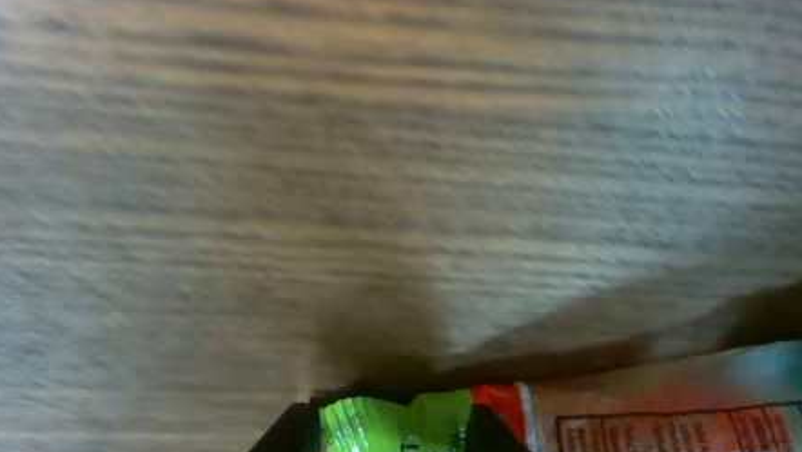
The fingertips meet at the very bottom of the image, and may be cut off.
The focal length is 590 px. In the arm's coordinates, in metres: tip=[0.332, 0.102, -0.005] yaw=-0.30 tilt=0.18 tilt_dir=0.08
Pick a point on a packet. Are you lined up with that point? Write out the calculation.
Packet: at (786, 442)
Going straight down, the gripper lands at: (390, 431)
Gap right in the image ≈ 0.063 m
Gap up in the image ≈ 0.000 m
Image right, in the arm's axes = (cos(yaw), sin(yaw)) = (cos(-0.30), sin(-0.30)) = (0.955, -0.296)
Image up, in the arm's axes = (-sin(yaw), cos(yaw)) = (0.296, 0.955)
Move = gap right · image right + gap up · image up = 0.063 · (0.955, -0.296) + 0.000 · (0.296, 0.955) = (0.060, -0.019) m
New position = tip + move = (0.332, 0.102) + (0.060, -0.019) = (0.392, 0.083) m
Distance to move = √(0.060² + (-0.019)²) = 0.063 m
Lined up (within 0.02 m)? 0.063 ≥ 0.02, so no
